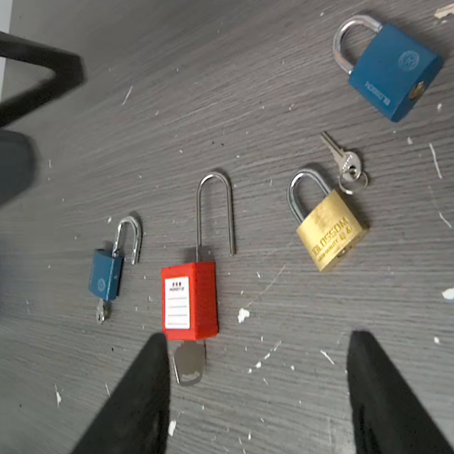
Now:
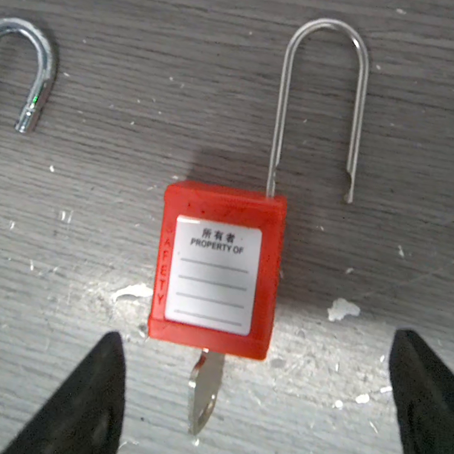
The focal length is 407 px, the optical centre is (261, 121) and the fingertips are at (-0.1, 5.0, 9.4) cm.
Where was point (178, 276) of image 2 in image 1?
[167, 307]
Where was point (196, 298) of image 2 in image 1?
[173, 315]
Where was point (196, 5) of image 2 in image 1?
[176, 185]
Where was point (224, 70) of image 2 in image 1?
[188, 210]
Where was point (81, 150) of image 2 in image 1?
[152, 265]
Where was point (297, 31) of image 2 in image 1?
[200, 183]
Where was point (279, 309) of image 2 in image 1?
[221, 322]
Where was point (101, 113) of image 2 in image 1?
[156, 246]
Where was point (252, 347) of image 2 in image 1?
[193, 334]
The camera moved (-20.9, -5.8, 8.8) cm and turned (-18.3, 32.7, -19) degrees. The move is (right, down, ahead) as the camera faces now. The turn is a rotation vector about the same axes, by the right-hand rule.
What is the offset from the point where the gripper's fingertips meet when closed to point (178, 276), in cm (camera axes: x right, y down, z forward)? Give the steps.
Same point in image 1: (167, 307)
Lens distortion: small
Corrected for the turn = (167, 307) rotated by (18.3, -32.7, 19) degrees = (-187, 110)
Disparity in x = -187 − 178 = -365 px
Pixels from centre = -187 − 261 = -448 px
Depth = (focal length × move right − pixels from centre × move ahead) / disparity = (407 × (-20.9) − (-448) × 8.8) / (-365) = (-8506.3 − (-3942.4)) / (-365) = -4563.9 / (-365) = 12.5 cm
Right of the camera ≈ -2.6 cm
Down from the camera ≈ 4.5 cm
From the fingertips = (right, down, depth) − fingertips = (-2.6, 4.5, 12.5) − (-0.1, 5.0, 9.4) = (-2.5, -0.5, 3.1) cm
Would the fingertips close on that exact spot? no
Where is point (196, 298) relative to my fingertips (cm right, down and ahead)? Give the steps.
Same point in image 1: (173, 315)
Lens distortion: small
Corrected for the turn = (173, 315) rotated by (18.3, -32.7, 19) degrees = (-178, 121)
Disparity in x = -178 − 196 = -374 px
Pixels from centre = -178 − 261 = -439 px
Depth = (focal length × move right − pixels from centre × move ahead) / disparity = (407 × (-20.9) − (-439) × 8.8) / (-374) = (-8506.3 − (-3863.2)) / (-374) = -4643.1 / (-374) = 12.4 cm
Right of the camera ≈ -2.0 cm
Down from the camera ≈ 5.1 cm
From the fingertips = (right, down, depth) − fingertips = (-2.0, 5.1, 12.4) − (-0.1, 5.0, 9.4) = (-1.9, 0.1, 3.0) cm
Would the fingertips close on that exact spot? no
